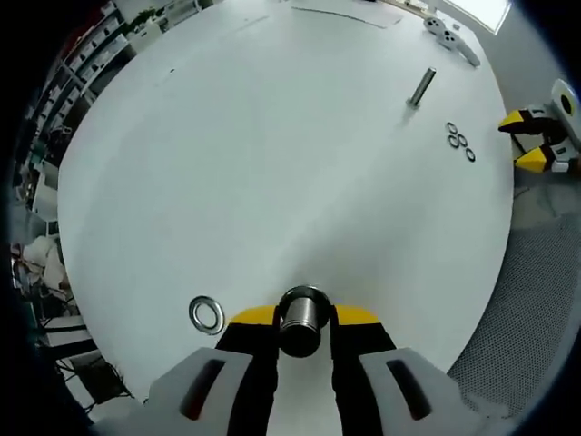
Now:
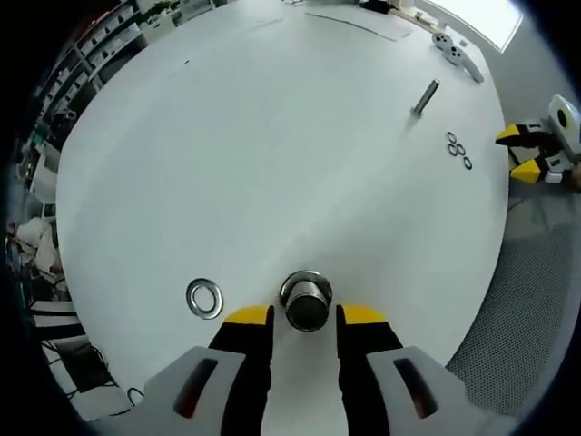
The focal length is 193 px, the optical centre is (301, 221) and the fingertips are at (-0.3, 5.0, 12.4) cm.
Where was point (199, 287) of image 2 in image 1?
[200, 304]
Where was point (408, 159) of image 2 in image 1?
[406, 155]
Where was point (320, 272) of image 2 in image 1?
[318, 281]
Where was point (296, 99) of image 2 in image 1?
[285, 98]
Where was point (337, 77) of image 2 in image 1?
[326, 71]
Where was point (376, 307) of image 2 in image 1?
[371, 308]
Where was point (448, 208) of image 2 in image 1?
[450, 204]
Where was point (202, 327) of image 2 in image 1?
[207, 340]
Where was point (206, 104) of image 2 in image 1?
[195, 110]
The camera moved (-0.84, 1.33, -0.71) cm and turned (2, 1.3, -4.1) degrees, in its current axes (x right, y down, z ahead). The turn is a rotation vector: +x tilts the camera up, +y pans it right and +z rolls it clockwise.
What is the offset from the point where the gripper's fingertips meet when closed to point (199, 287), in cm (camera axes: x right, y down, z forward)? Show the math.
In image 1: (200, 304)
Lens distortion: too large to triangulate
Depth by eye ≈ 14.3 cm
Right of the camera ≈ -8.9 cm
Down from the camera ≈ 5.7 cm
From the fingertips = (right, down, depth) - fingertips = (-8.9, 5.7, 14.3) - (-0.3, 5.0, 12.4) = (-8.6, 0.7, 1.9) cm
Between the fingers? no
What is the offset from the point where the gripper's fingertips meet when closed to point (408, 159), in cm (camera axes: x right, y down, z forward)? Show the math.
In image 1: (406, 155)
Lens distortion: too large to triangulate
Depth by eye ≈ 17.0 cm
Right of the camera ≈ 11.0 cm
Down from the camera ≈ -6.4 cm
From the fingertips = (right, down, depth) - fingertips = (11.0, -6.4, 17.0) - (-0.3, 5.0, 12.4) = (11.3, -11.4, 4.6) cm
Between the fingers? no
